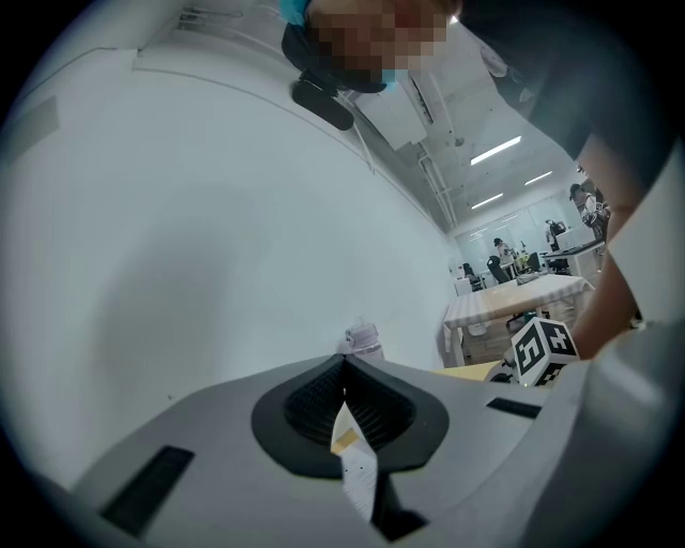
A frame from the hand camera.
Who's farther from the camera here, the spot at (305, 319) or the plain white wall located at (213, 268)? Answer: The spot at (305, 319)
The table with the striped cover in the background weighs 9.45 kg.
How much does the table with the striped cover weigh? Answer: 9.45 kg
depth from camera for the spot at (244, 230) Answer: 13.5 inches
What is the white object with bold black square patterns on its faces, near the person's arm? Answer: A cube with printed markers
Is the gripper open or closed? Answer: Mostly closed
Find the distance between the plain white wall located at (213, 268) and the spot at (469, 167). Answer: 187.8 inches
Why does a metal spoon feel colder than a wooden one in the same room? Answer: Metal conducts heat away from your hand faster than wood does.
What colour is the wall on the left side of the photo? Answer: The wall is white.
